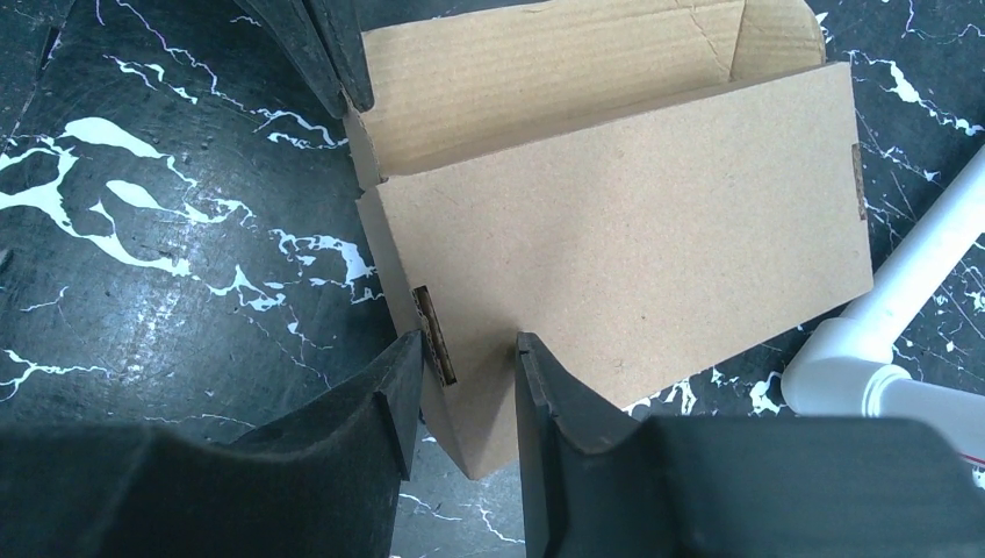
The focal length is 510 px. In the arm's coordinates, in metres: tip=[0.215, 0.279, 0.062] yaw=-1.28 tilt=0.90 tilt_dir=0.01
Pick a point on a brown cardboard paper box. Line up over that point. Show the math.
Brown cardboard paper box: pixel (617, 209)
Where the gripper would land: (466, 343)
Error right in the picture ~ 0.048 m
Error up in the picture ~ 0.041 m
Picture right, in the arm's axes = (cos(yaw), sin(yaw)) = (cos(-1.28), sin(-1.28)) = (0.287, -0.958)
Picture up, in the arm's axes = (-sin(yaw), cos(yaw)) = (0.958, 0.287)
Move = error right * picture right + error up * picture up = 0.048 * (0.287, -0.958) + 0.041 * (0.958, 0.287) = (0.053, -0.034) m
Goal = tip + move = (0.215, 0.279) + (0.053, -0.034) = (0.268, 0.245) m
Length of the move = sqrt(0.053**2 + (-0.034)**2) = 0.063 m
Lined up before moving (within 0.02 m)? 0.063 >= 0.02, so no
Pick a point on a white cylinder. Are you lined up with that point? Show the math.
White cylinder: pixel (946, 233)
Where the gripper would land: (466, 343)
Error right in the picture ~ 0.263 m
Error up in the picture ~ 0.042 m
Picture right, in the arm's axes = (cos(yaw), sin(yaw)) = (cos(-1.28), sin(-1.28)) = (0.287, -0.958)
Picture up, in the arm's axes = (-sin(yaw), cos(yaw)) = (0.958, 0.287)
Move = error right * picture right + error up * picture up = 0.263 * (0.287, -0.958) + 0.042 * (0.958, 0.287) = (0.116, -0.240) m
Goal = tip + move = (0.215, 0.279) + (0.116, -0.240) = (0.331, 0.039) m
Length of the move = sqrt(0.116**2 + (-0.240)**2) = 0.267 m
Lined up (within 0.02 m)? 0.267 >= 0.02, so no
